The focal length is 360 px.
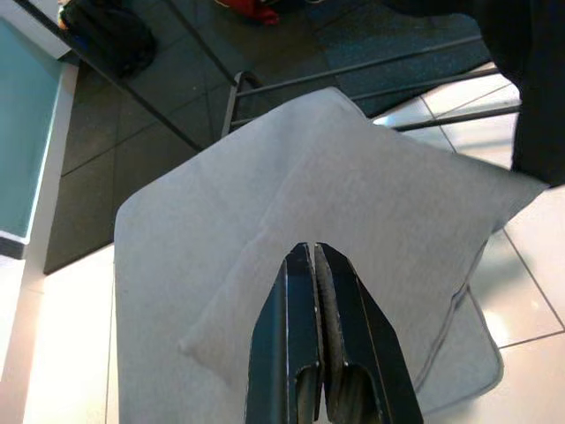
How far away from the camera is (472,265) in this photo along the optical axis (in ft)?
1.144

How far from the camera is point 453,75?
907mm

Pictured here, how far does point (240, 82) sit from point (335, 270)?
1169mm

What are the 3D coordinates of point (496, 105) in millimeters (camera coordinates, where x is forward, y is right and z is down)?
(829, 504, -239)

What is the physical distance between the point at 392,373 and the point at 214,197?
59.8 cm

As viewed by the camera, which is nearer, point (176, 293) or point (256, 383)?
point (256, 383)

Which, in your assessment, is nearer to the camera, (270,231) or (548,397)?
(270,231)

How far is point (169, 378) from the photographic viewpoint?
20.35 inches

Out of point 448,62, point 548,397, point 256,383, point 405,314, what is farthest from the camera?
point 448,62

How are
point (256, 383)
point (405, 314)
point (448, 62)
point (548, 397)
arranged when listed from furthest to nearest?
point (448, 62)
point (548, 397)
point (405, 314)
point (256, 383)

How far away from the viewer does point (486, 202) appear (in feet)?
1.163

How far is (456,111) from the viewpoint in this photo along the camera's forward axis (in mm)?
873

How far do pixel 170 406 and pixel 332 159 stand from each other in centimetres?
40.5

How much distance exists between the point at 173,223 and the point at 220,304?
11.83 inches

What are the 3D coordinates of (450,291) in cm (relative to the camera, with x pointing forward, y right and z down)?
(35.0, 16.7, 8.2)

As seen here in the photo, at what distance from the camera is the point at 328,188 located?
1.330 ft

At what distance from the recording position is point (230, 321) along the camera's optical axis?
0.399 metres

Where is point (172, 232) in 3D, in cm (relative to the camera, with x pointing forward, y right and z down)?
(66.0, -20.0, 4.6)

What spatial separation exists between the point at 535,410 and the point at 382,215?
49.4cm

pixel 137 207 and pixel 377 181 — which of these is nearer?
pixel 377 181

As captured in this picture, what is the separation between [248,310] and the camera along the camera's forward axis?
392mm

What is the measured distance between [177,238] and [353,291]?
604mm

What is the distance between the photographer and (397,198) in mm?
379
